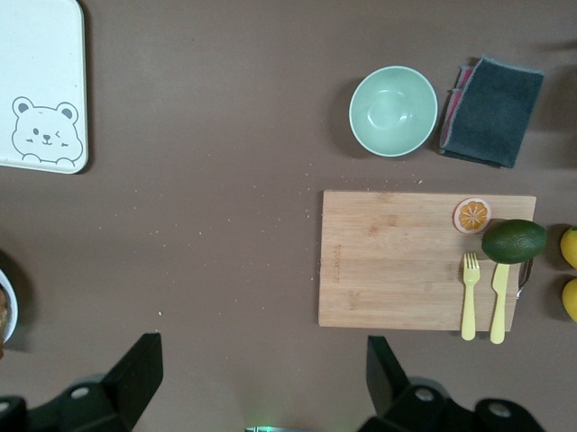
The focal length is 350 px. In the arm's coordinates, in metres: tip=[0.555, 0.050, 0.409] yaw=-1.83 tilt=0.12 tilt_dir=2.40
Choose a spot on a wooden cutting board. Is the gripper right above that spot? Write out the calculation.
Wooden cutting board: at (393, 247)
Going straight down, the gripper lands at: (294, 198)
Offset right in the image ≈ 0.159 m
Offset up in the image ≈ -0.079 m
Image right, in the arm's axes = (cos(yaw), sin(yaw)) = (cos(-1.83), sin(-1.83)) = (-0.256, -0.967)
Image up, in the arm's axes = (-sin(yaw), cos(yaw)) = (0.967, -0.256)
Move = offset right × image right + offset up × image up = 0.159 × (-0.256, -0.967) + (-0.079) × (0.967, -0.256) = (-0.117, -0.134) m
Target = tip + move = (0.555, 0.050) + (-0.117, -0.134) = (0.438, -0.084) m
Distance to move = √((-0.117)² + (-0.134)²) = 0.178 m
Lined up (within 0.02 m)? 0.178 ≥ 0.02, so no
